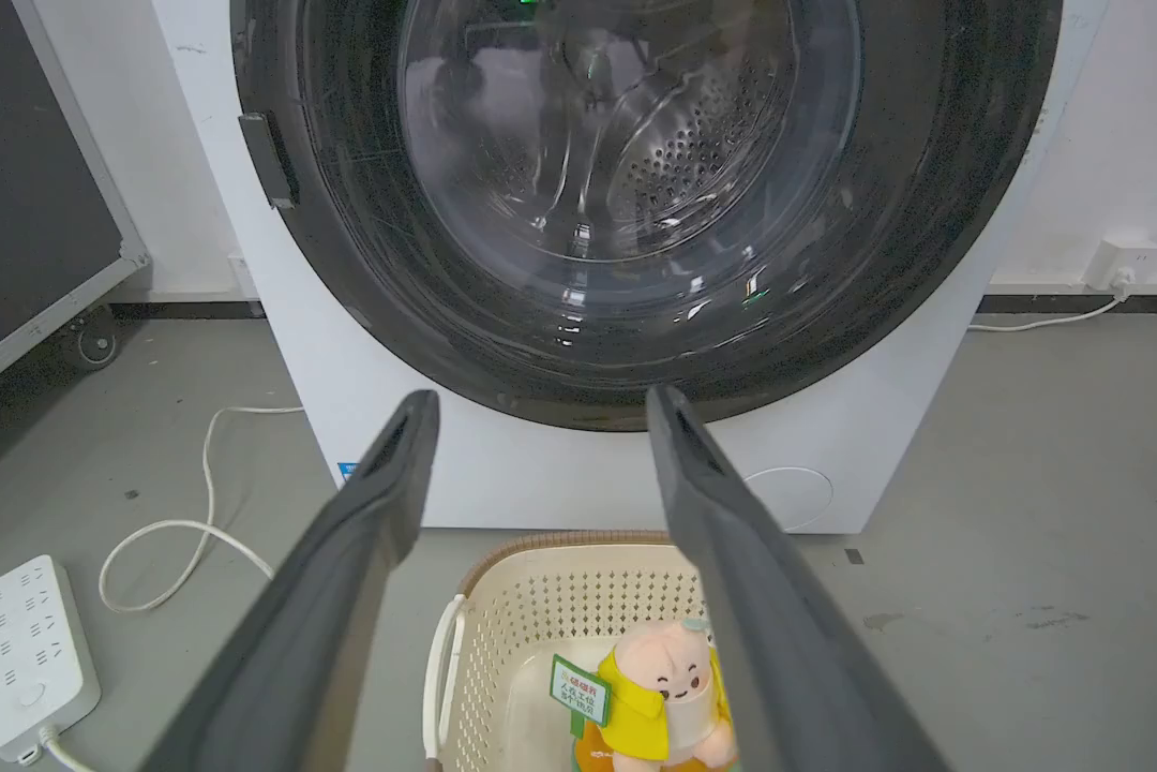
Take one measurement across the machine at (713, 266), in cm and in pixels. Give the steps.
Physical size ≈ 59.1 cm
Opposite edges: (250, 266), (994, 266)
Apparent size = 994 - 250 = 744 px
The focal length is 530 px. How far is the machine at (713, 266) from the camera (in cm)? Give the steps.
Depth = focal length * physical size / apparent size = 530 * 59.1 / 744 = 42.1 cm
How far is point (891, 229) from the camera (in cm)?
34.5
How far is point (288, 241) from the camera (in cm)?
41.0
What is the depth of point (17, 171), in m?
0.79
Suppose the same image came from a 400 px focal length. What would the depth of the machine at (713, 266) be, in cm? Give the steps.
Depth = focal length * physical size / apparent size = 400 * 59.1 / 744 = 31.8 cm
